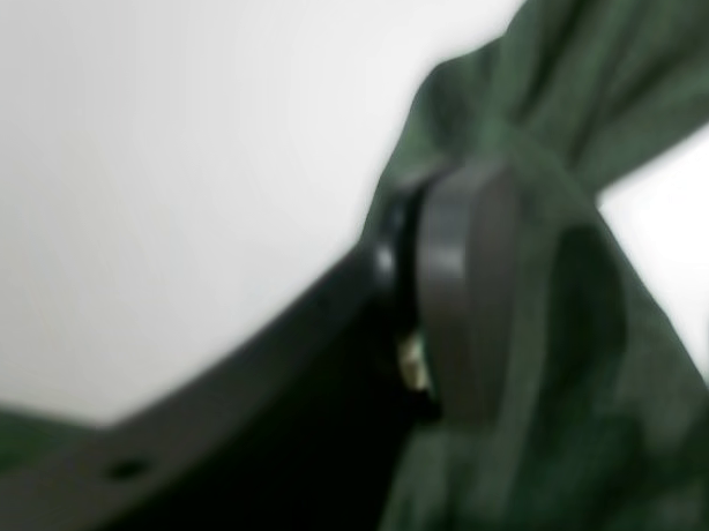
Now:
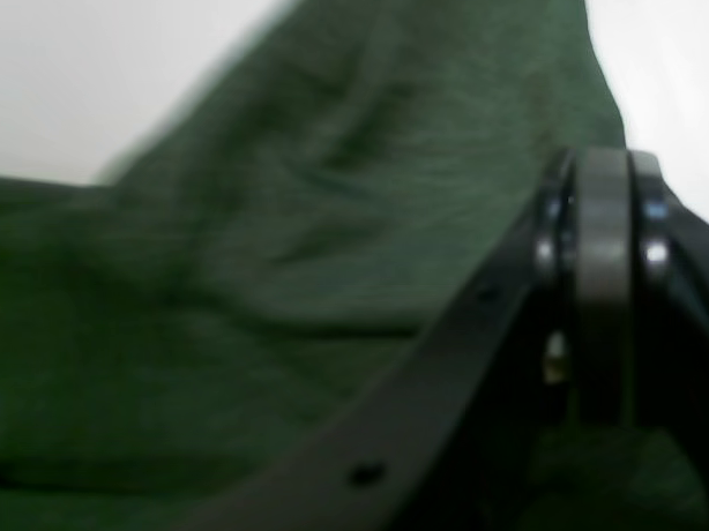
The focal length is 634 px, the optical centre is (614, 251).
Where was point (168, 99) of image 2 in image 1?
[217, 338]
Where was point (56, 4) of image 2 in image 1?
[123, 248]
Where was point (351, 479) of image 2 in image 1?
on the gripper
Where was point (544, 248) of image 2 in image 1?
on the gripper
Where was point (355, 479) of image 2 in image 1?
on the gripper
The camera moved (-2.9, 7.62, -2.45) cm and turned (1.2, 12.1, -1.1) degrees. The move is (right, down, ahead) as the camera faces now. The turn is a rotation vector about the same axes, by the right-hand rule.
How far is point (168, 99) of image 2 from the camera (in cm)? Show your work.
Match in image 1: (217, 338)
Lens distortion: small
Without the rotation = (217, 338) rotated by (-1.2, -12.1, 1.1) degrees = (-6, 358)
Shift in y = 358 − 99 = 259 px
Pixels from centre = 358 − 251 = 107 px
Depth = (focal length × move down − pixels from centre × move ahead) / shift = (634 × 7.62 − 107 × (-2.45)) / 259 = (4831.08 − (-262.15)) / 259 = 5093.23 / 259 = 19.7 cm
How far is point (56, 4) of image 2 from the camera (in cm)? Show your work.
Match in image 1: (123, 248)
Lens distortion: too large to triangulate
Estimated depth ≈ 19.4 cm
